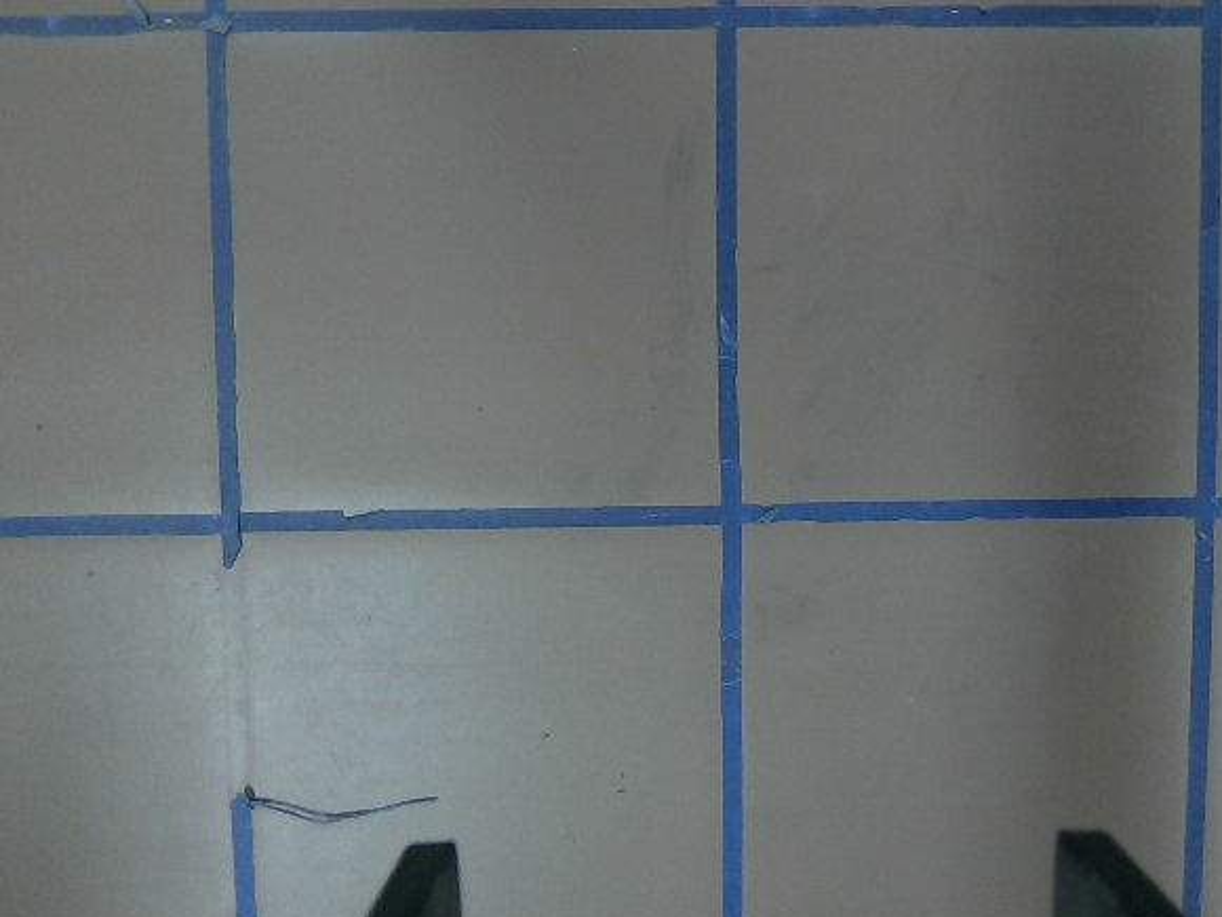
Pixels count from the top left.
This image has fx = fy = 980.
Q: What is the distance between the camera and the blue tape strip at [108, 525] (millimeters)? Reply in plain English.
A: That's 478mm.
